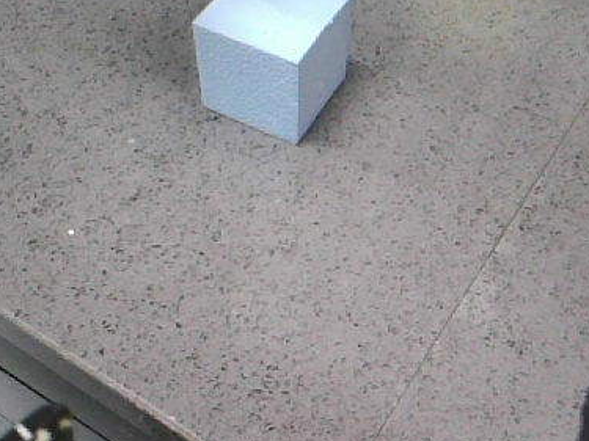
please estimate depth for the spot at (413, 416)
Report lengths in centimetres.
32.8 cm

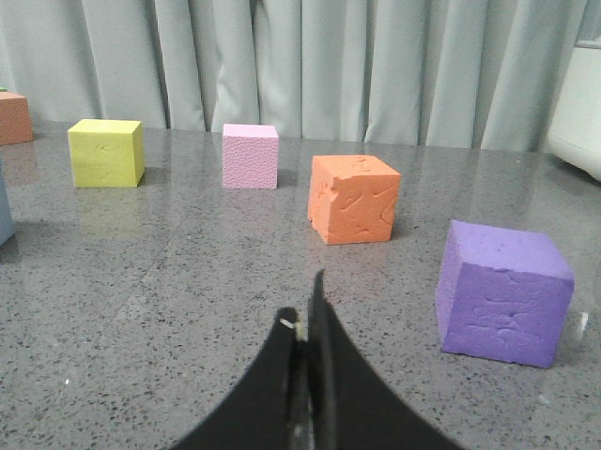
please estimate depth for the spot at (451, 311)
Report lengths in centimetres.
25.9 cm

